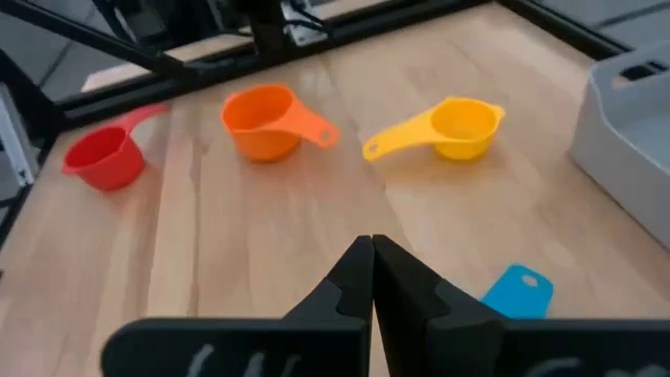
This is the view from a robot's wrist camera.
In a horizontally flipped copy of this photo, which side would the red cup @ (x=117, y=167) be on compared with the yellow cup @ (x=456, y=126), right or left?
A: left B: right
Answer:
B
With the camera turned upside down around its lens axis, which side of the yellow cup @ (x=456, y=126) would the red cup @ (x=117, y=167) be on, right or left?
A: left B: right
Answer:
B
